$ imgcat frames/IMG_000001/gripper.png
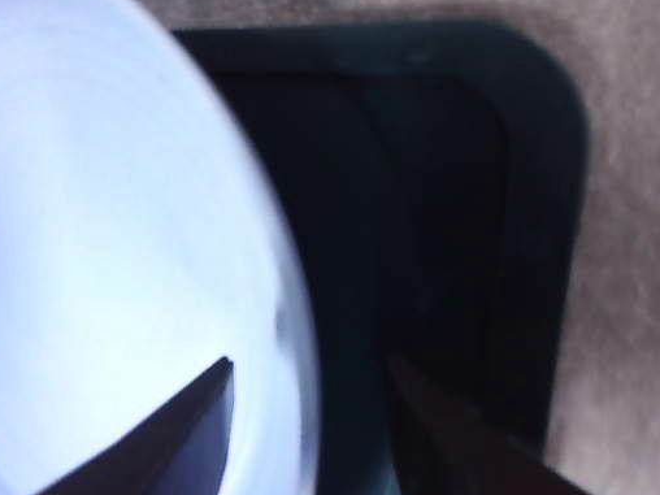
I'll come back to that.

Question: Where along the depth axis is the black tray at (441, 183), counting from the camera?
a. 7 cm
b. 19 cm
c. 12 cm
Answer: c

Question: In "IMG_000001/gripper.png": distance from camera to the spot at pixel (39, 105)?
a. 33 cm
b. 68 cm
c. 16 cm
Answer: c

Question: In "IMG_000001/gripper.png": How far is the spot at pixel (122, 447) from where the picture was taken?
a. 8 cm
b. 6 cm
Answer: a

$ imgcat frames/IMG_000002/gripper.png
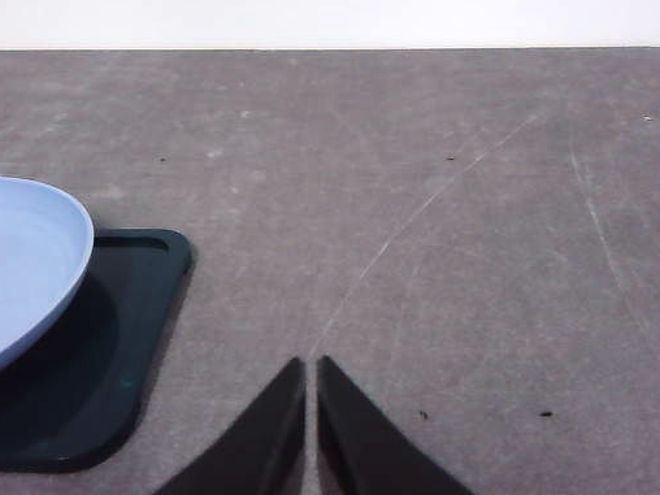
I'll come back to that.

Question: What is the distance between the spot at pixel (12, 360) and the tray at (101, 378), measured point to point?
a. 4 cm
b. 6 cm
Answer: a

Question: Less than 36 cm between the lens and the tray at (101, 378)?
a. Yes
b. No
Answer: a

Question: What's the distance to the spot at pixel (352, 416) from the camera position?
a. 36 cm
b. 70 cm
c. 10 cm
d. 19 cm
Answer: c

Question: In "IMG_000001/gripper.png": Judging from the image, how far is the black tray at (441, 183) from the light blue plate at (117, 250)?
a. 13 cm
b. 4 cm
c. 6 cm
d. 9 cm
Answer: d

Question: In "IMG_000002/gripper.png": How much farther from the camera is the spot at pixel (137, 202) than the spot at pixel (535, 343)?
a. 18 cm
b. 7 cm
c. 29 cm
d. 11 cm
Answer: d

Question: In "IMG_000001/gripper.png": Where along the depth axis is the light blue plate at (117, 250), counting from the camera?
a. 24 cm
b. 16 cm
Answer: b

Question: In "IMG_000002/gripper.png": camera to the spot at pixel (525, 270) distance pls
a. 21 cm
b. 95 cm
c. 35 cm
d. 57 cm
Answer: c

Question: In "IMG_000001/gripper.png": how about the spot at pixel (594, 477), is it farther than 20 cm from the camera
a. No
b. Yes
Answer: a

